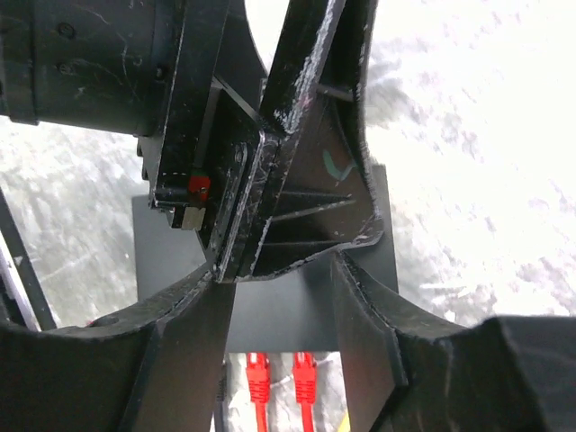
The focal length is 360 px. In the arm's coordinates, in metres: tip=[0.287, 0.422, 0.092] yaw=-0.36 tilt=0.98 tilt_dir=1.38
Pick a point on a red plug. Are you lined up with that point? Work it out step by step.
Red plug: at (256, 360)
Going straight down, the gripper lands at: (282, 258)
Gap right in the image: about -0.034 m
Gap up in the image: about -0.064 m
Image right, in the arm's axes = (cos(yaw), sin(yaw)) = (cos(-0.36), sin(-0.36)) = (0.936, -0.352)
Image up, in the arm's axes = (-sin(yaw), cos(yaw)) = (0.352, 0.936)
Move = gap right * image right + gap up * image up = -0.034 * (0.936, -0.352) + (-0.064) * (0.352, 0.936) = (-0.054, -0.048) m
Goal = tip + move = (0.287, 0.422) + (-0.054, -0.048) = (0.233, 0.374) m
Distance to move = sqrt((-0.054)^2 + (-0.048)^2) = 0.072 m
Lined up (within 0.02 m)? 0.072 >= 0.02, so no
